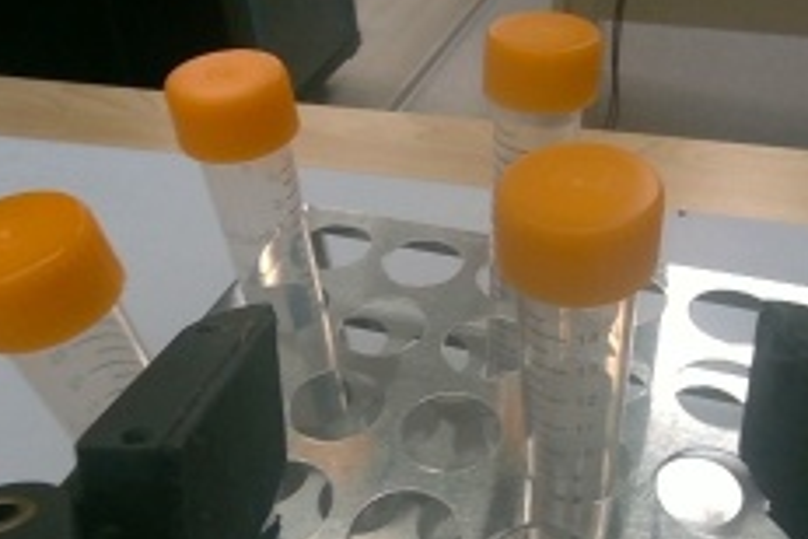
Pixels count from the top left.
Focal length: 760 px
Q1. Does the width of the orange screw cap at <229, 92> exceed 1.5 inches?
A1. No.

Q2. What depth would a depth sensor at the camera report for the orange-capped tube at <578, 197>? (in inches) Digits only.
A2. 3.6

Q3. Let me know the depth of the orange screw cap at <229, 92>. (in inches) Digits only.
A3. 4.8

